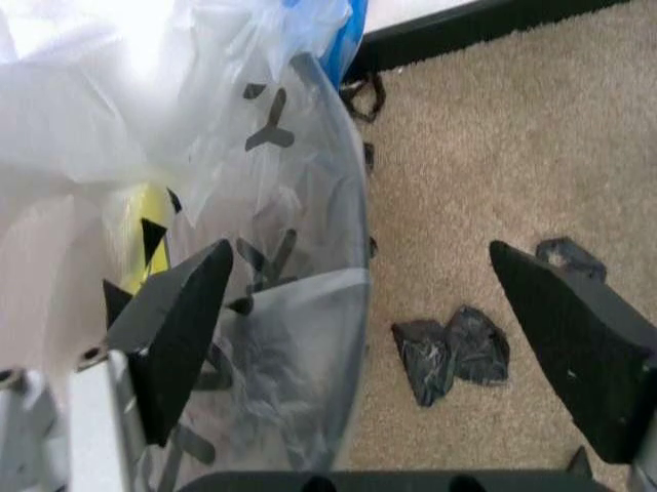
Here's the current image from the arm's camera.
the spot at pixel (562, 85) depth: 40.2 centimeters
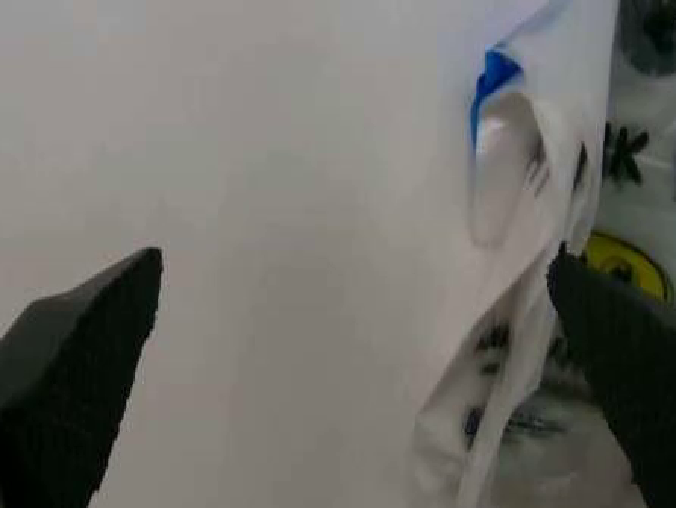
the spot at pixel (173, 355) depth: 47.7 centimeters
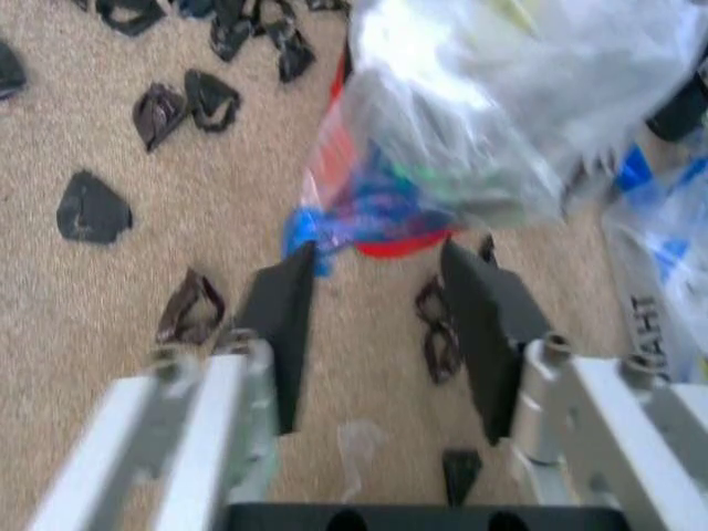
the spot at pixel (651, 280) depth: 54.4 centimeters
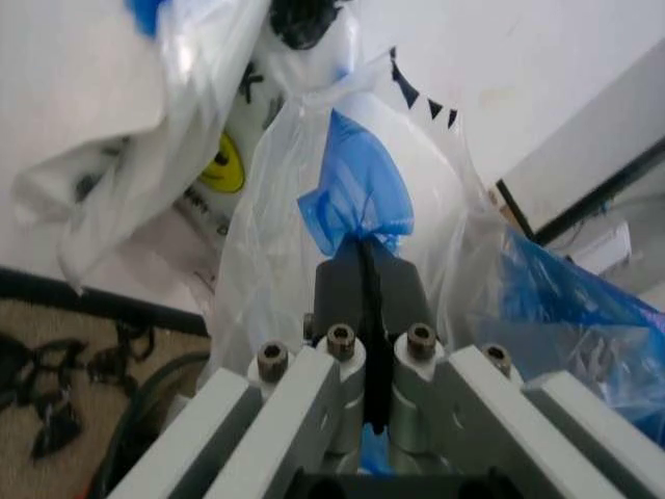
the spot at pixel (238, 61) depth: 28.1 centimeters
